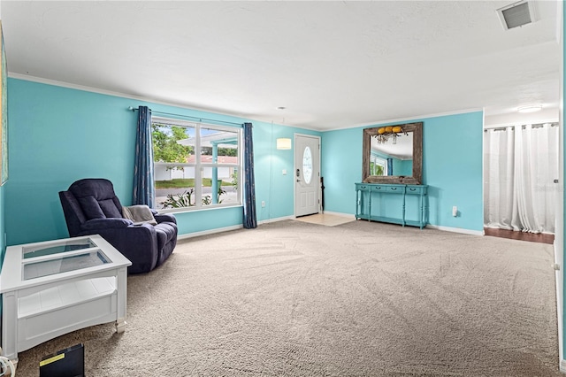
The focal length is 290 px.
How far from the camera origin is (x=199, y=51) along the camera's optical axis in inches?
107

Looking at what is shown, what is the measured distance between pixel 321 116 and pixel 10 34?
454cm

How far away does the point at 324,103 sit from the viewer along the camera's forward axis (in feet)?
15.6

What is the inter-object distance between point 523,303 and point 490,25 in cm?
235

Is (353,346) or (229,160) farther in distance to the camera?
(229,160)

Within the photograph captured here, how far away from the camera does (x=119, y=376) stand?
5.41 feet

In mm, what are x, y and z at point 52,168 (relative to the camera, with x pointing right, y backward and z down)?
(-2894, -3627, -250)

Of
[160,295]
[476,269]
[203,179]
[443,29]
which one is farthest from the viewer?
[203,179]

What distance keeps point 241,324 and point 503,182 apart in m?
5.96

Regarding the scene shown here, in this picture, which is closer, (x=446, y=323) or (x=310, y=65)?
(x=446, y=323)

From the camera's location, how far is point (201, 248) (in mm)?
4293

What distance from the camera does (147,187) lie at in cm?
429

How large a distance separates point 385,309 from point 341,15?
2334 mm

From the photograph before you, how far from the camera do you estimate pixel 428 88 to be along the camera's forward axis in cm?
387

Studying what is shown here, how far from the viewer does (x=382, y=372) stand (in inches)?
66.2

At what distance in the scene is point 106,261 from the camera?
2.12 metres

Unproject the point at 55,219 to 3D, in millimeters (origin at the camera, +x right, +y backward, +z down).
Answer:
(-2877, -3648, 385)

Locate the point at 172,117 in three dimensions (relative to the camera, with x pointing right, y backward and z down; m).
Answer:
(-1.83, -4.75, -1.17)

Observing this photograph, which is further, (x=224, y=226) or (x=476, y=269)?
(x=224, y=226)

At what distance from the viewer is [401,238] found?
16.1ft

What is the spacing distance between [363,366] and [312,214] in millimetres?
5769

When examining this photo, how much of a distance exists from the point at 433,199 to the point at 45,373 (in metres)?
6.03

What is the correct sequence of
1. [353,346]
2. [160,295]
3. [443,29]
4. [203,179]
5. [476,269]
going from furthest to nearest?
[203,179]
[476,269]
[160,295]
[443,29]
[353,346]
